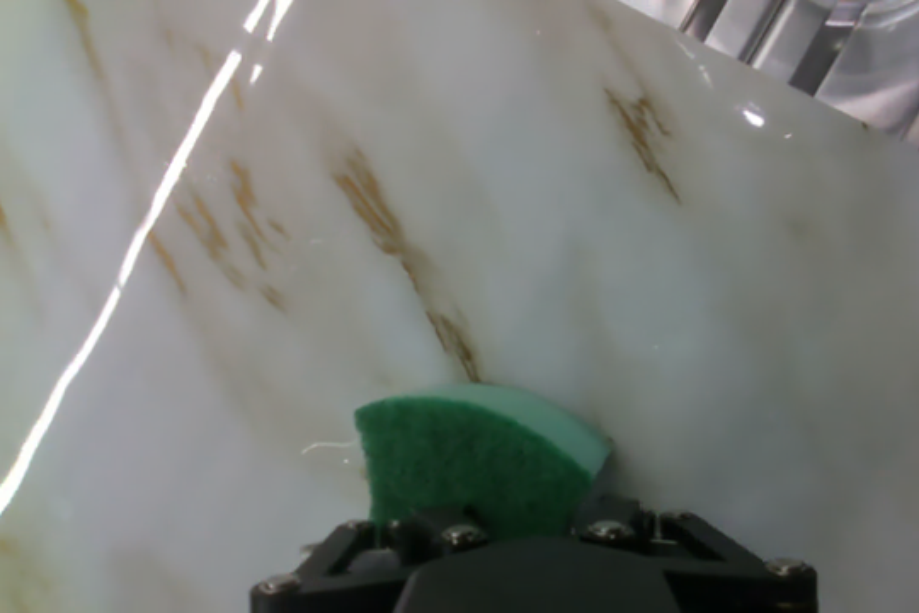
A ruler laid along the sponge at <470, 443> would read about 63 mm.
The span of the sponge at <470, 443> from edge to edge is 34 mm.
